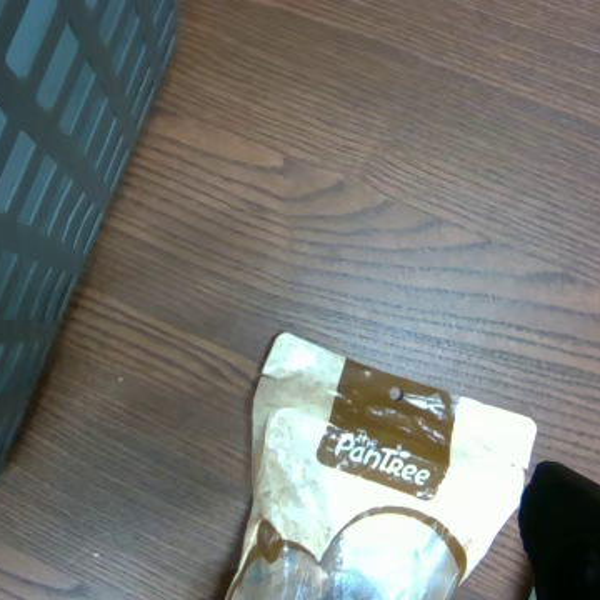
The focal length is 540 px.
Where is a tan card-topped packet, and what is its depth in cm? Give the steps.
Pixel: (390, 460)
Edge pixels: (251, 465), (500, 527)
Size in pixels = √((500 − 251)² + (527 − 465)²) = 257 px
Physical size ≈ 14.3 cm
Distance from the camera = focal length × physical size / size in pixels = 540 × 14.3 / 257 = 30.0 cm
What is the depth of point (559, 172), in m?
0.32
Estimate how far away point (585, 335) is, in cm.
31.5
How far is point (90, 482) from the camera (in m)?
0.33
